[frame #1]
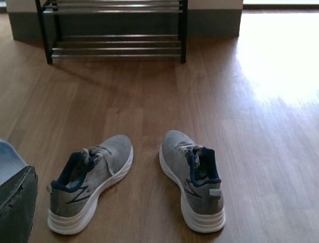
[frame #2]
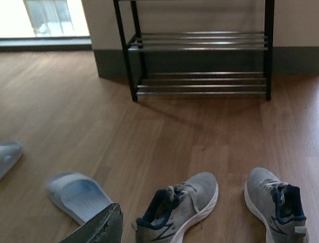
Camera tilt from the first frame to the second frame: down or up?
up
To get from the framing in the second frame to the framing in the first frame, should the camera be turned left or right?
right
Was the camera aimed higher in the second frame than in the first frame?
yes
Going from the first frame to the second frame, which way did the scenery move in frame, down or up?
down
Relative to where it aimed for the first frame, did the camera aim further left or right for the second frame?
left
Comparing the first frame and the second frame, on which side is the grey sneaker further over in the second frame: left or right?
right
